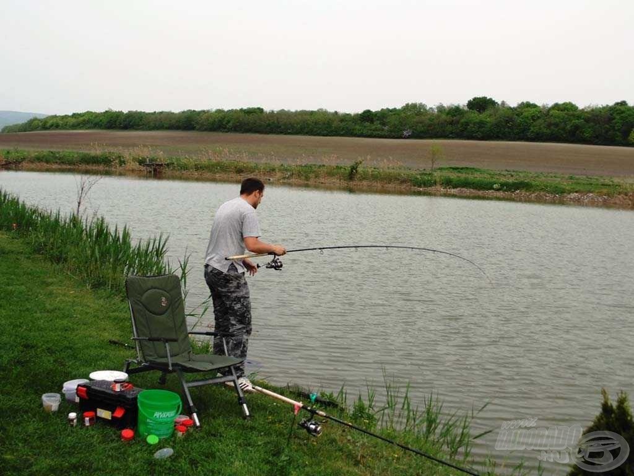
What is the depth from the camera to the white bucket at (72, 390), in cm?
517.2
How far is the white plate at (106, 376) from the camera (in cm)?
541.8
